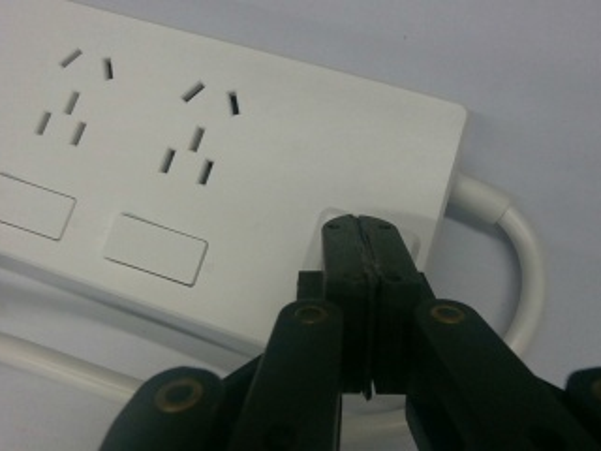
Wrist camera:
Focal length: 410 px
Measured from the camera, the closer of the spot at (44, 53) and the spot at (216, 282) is the spot at (216, 282).
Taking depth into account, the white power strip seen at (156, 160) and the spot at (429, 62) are ten centimetres apart.
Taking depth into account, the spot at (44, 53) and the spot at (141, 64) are three centimetres apart.
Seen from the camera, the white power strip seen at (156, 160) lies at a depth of thirteen centimetres.
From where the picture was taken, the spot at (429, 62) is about fifteen centimetres away.
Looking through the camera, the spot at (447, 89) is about fourteen centimetres away.
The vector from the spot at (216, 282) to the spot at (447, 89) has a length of ten centimetres.
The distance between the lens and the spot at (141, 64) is thirteen centimetres.
